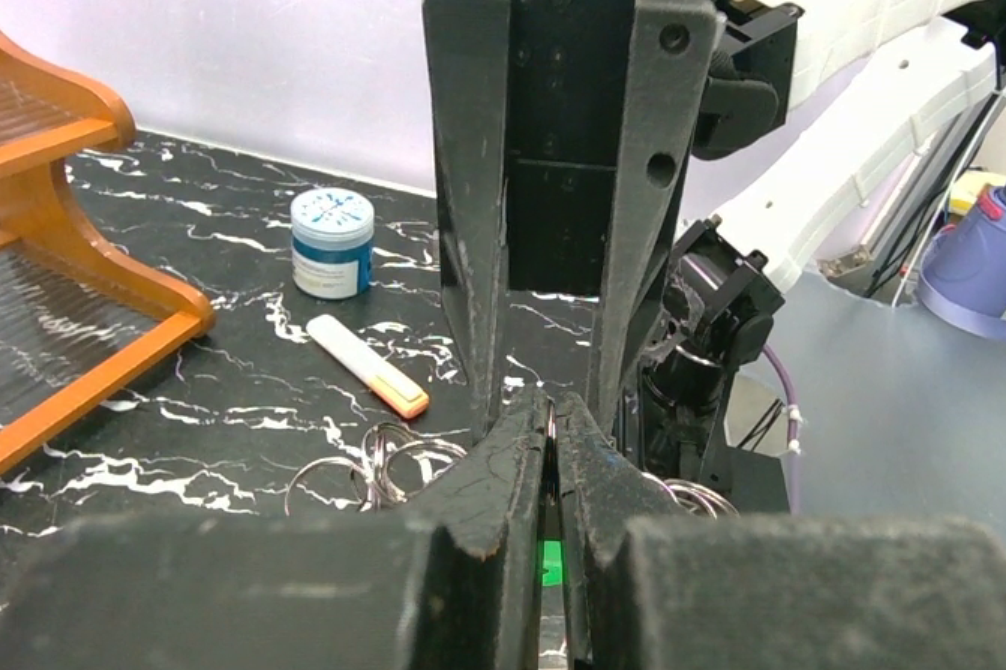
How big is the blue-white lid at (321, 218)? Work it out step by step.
Actual size ≈ 6.3 cm
Edges: (291, 218), (374, 218)
Size in the image = 374 − 291 = 83 px
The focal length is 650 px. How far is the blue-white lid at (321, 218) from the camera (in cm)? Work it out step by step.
Depth = focal length × actual size / size in the image = 650 × 6.3 / 83 = 49.3 cm
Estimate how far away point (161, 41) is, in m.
0.659
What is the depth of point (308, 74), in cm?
67.2
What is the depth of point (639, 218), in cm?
17.2
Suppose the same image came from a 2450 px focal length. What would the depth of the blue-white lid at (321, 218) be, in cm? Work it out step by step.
Depth = focal length × actual size / size in the image = 2450 × 6.3 / 83 = 186.0 cm
